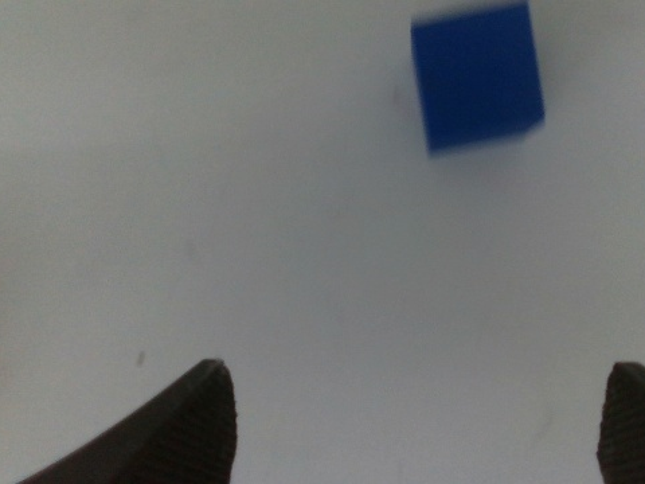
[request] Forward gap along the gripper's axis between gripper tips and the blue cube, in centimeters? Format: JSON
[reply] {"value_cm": 17.3}
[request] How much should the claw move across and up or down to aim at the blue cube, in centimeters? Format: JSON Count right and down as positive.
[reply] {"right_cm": 3.1, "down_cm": -6.1}
